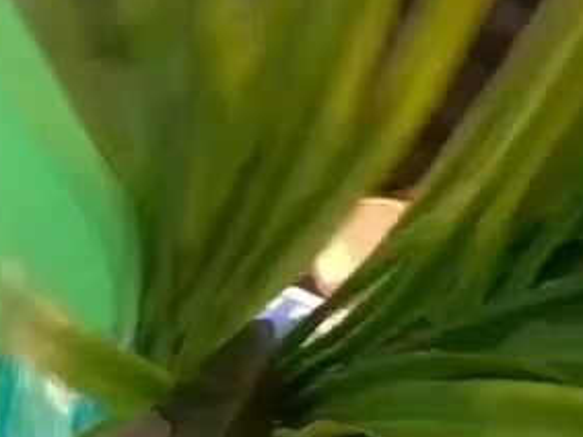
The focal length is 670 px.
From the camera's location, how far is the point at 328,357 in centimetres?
10.4

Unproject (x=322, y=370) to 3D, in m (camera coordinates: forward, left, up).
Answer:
(0.103, -0.005, -0.023)

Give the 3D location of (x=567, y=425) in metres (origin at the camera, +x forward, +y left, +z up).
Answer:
(0.070, -0.029, -0.022)

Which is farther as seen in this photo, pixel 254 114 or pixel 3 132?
pixel 3 132

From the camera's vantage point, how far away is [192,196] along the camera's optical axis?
119mm

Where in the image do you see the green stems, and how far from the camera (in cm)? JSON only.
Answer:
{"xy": [433, 306], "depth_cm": 10.7}

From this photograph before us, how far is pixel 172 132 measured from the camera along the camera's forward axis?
0.119 metres

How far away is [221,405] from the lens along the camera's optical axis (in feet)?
0.241

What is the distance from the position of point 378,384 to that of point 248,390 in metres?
0.025

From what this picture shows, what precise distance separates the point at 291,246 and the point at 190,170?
23 millimetres

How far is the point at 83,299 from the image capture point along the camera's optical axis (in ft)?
0.902

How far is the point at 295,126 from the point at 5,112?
0.223 m

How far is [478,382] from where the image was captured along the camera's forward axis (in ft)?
0.272

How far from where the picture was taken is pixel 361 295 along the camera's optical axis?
0.106m

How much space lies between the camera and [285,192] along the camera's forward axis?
0.385 ft

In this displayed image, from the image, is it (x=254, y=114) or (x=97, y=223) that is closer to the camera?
(x=254, y=114)

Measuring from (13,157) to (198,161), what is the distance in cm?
19.8
